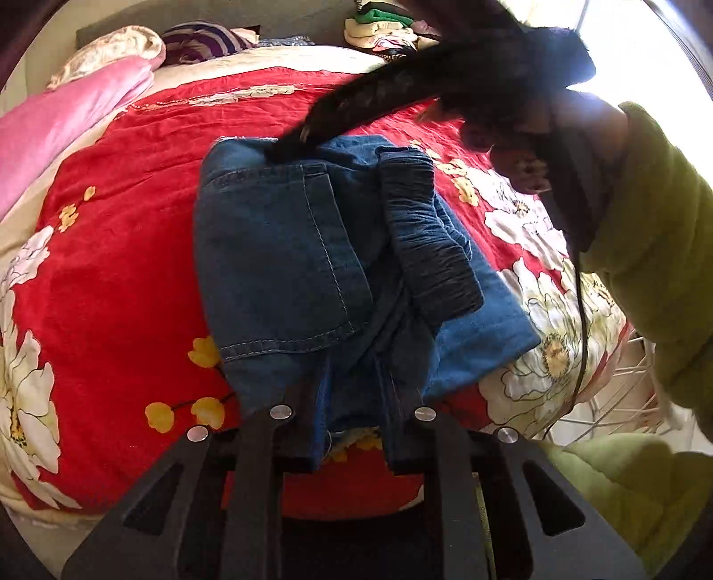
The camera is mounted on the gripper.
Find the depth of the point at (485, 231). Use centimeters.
22.3
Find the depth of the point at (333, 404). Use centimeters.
11.0
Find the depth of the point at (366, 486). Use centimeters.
11.7
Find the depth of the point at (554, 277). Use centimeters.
21.5
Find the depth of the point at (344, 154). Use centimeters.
15.1
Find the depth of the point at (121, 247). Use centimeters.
14.4
